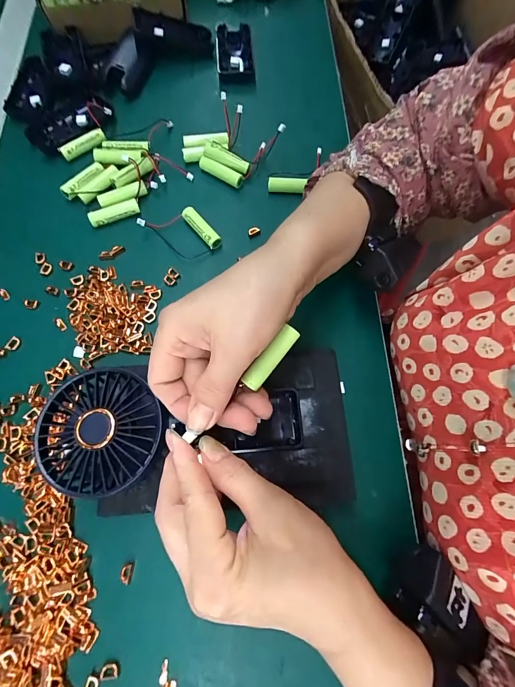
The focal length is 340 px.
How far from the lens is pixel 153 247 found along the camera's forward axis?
33.9cm

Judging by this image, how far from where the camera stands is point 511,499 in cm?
19.1

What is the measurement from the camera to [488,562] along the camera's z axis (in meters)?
0.192

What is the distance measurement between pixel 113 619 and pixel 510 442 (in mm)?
288

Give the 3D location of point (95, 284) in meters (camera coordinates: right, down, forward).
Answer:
(-0.155, -0.056, 0.322)

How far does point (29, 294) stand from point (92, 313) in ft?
0.225

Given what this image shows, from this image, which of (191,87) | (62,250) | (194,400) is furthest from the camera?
(191,87)

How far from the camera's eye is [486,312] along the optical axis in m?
0.211

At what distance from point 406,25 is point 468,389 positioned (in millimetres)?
673

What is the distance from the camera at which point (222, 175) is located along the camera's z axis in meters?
0.368

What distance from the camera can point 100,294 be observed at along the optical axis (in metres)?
0.318

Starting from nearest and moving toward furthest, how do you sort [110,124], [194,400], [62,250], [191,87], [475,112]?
1. [194,400]
2. [475,112]
3. [62,250]
4. [110,124]
5. [191,87]

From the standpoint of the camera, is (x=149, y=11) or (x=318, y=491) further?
(x=149, y=11)

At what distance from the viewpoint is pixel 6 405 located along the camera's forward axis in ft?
0.931

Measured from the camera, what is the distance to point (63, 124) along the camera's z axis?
0.397 meters

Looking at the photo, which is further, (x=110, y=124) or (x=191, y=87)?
(x=191, y=87)

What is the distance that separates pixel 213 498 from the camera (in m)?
0.179

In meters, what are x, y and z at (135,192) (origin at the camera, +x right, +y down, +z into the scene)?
(-0.128, -0.157, 0.352)

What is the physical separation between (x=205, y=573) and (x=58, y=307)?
0.886ft

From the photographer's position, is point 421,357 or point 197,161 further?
point 197,161

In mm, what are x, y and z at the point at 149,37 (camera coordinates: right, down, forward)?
(-133, -378, 416)

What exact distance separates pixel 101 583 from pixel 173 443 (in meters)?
0.141

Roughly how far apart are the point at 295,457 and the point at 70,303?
0.809ft
